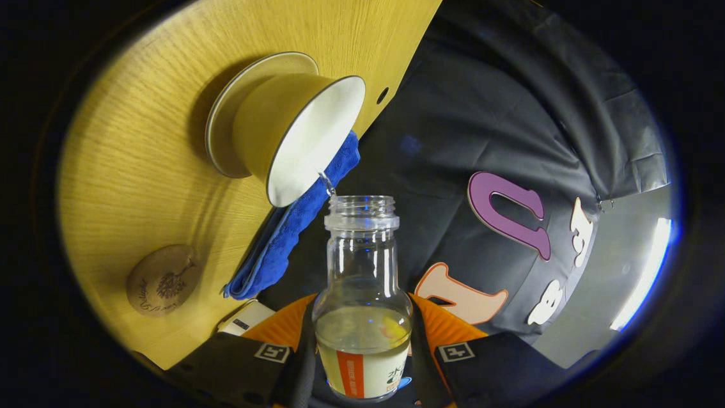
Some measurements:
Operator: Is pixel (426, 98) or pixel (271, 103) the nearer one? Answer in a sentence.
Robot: Of the two, pixel (426, 98) and pixel (271, 103), the one nearest the camera is pixel (271, 103).
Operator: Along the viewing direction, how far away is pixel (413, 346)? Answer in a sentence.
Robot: Seen from the camera, pixel (413, 346) lies at a depth of 8 centimeters.
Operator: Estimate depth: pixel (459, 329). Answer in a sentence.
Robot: The camera sees pixel (459, 329) at a depth of 8 centimeters.
